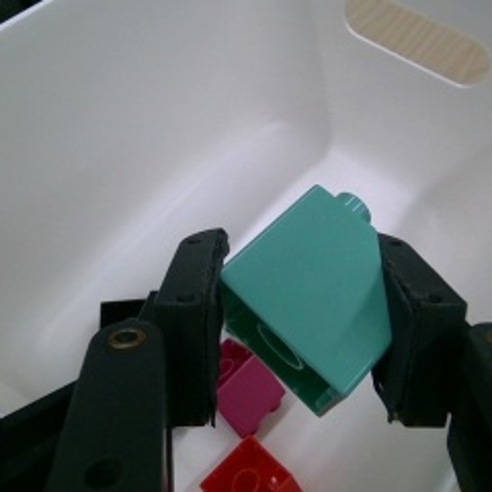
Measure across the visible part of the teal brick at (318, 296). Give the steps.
True span ~ 3.6 cm
Edge pixels: (259, 356), (378, 237)
Span in pixels = sqrt((378 - 259)**2 + (356 - 237)**2) = 168 px
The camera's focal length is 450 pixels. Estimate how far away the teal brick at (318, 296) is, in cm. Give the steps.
Distance from the camera = focal length * true span / span in pixels = 450 * 3.6 / 168 = 9.6 cm
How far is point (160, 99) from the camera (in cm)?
23.4
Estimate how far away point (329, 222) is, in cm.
9.6
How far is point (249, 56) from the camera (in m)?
0.267
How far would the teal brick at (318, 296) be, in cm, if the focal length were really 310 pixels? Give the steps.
Distance from the camera = focal length * true span / span in pixels = 310 * 3.6 / 168 = 6.6 cm
